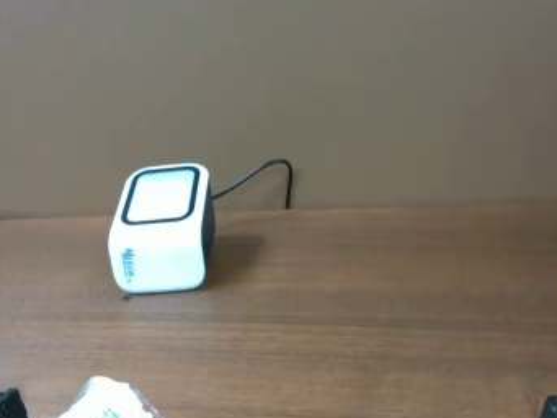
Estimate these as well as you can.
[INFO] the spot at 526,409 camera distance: 32 centimetres
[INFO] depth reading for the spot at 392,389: 35 centimetres
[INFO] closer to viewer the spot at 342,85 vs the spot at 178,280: The spot at 178,280
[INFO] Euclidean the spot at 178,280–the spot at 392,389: 23 centimetres
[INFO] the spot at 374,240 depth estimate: 55 centimetres
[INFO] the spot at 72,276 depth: 55 centimetres
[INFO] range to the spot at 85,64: 61 centimetres
